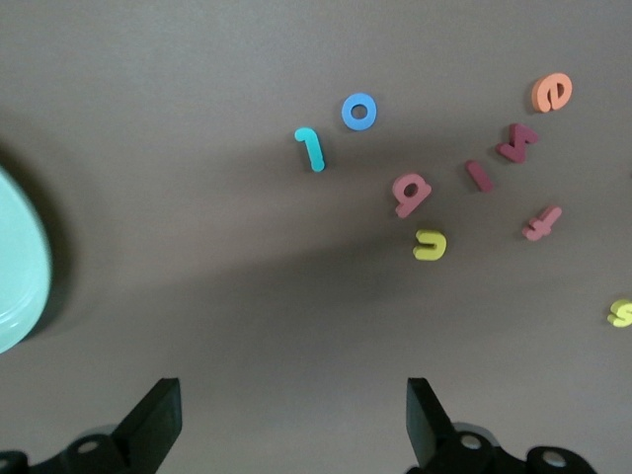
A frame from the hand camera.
Guess how far the point at (613, 100) is from the lens.
Answer: 11.2 inches
Please estimate how far the point at (543, 392) lies from the point at (73, 456).
Answer: 16.5 inches
Estimate the distance between the camera and the point at (479, 19).
Answer: 10.1 inches
Find the depth of the point at (612, 311).
Answer: 13.8 inches
Report the point-to-point distance between the point at (479, 19) and the point at (71, 449).
Answer: 12.3 inches
Quick one: depth of the point at (543, 392)?
Answer: 15.2 inches
